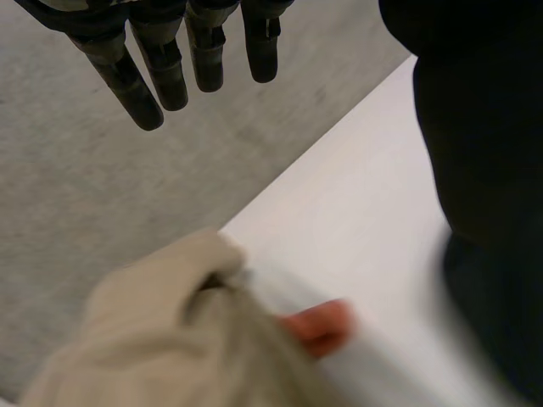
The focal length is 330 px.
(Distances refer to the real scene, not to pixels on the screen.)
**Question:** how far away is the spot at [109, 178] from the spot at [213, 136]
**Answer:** 19.5cm

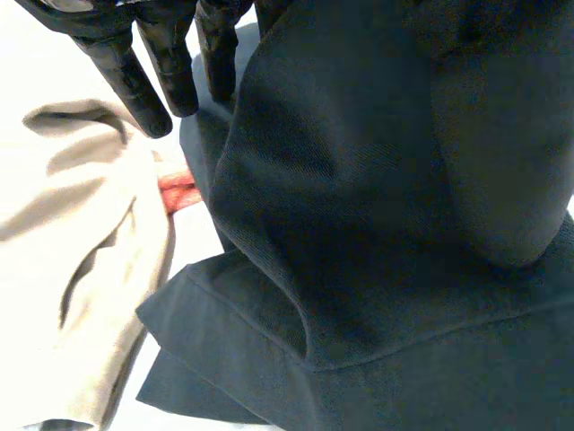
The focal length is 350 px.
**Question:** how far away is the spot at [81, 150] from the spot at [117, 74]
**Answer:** 21.2cm

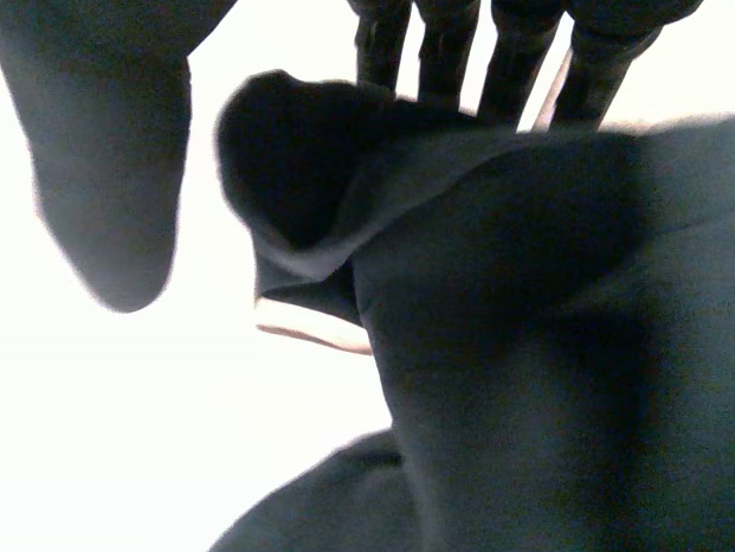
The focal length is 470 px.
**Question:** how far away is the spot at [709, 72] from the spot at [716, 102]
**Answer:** 4.2cm

